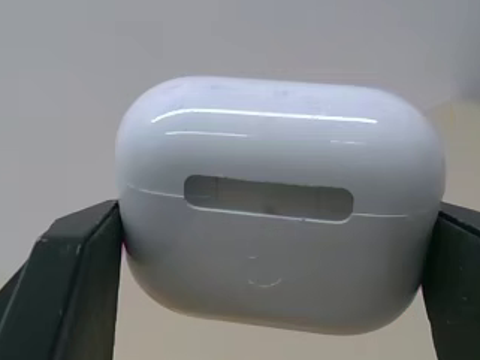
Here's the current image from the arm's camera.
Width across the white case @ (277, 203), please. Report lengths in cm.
4.7 cm
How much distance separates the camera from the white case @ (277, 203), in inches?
That's 3.4 in.
